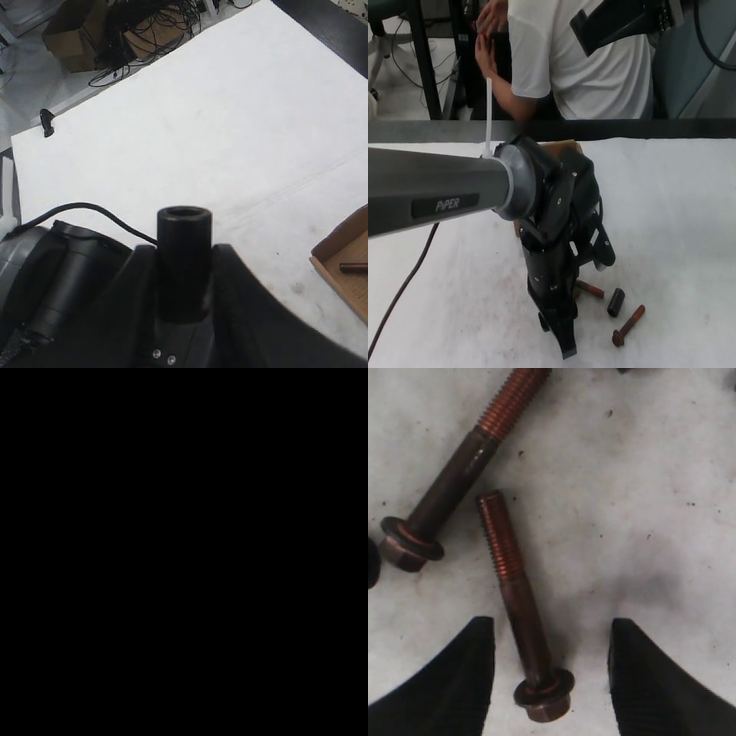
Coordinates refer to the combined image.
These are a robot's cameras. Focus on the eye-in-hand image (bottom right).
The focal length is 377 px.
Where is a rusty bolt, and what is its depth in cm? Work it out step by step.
Position in the image: (525, 620)
Edge pixels: (514, 531), (550, 720)
Span in the image = √((550 - 514)² + (720 - 531)²) = 192 px
Physical span ≈ 6.0 cm
Distance = focal length × physical span / span in the image = 377 × 6.0 / 192 = 11.8 cm
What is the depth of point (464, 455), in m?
0.11
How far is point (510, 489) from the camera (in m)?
0.12
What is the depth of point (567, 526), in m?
0.12
